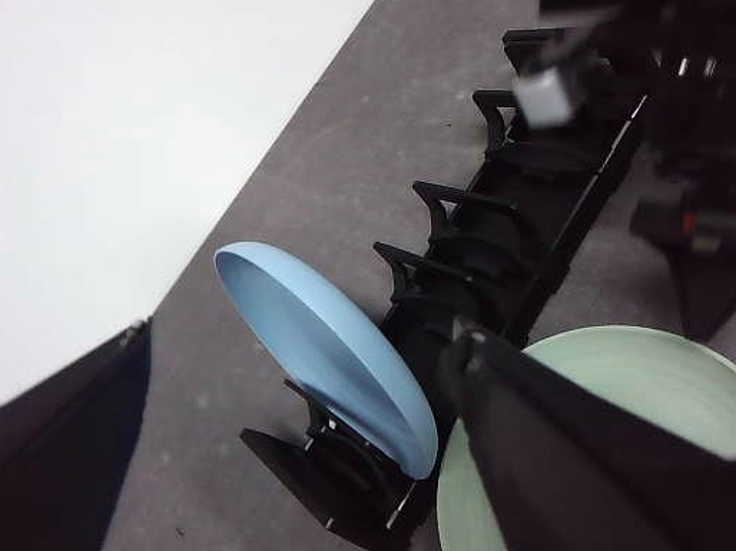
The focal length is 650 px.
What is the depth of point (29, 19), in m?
0.703
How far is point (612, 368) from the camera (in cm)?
41.4
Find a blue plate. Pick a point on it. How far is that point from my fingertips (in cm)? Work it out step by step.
Where the fingertips would meet: at (301, 339), depth ~ 13.3 cm
Blue plate: at (324, 347), depth ~ 50.3 cm
Ahead = object depth - fingertip depth = 50.3 - 13.3 = 37.0 cm
Right of the fingertips ~ 1.8 cm
Down from the fingertips ~ 8.1 cm
Total distance = sqrt(ahead**2 + right**2 + down**2) = sqrt(37.0**2 + 1.8**2 + 8.1**2) = 37.9 cm
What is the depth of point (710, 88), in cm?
27.5
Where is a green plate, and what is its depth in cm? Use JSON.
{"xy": [657, 375], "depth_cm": 39.5}
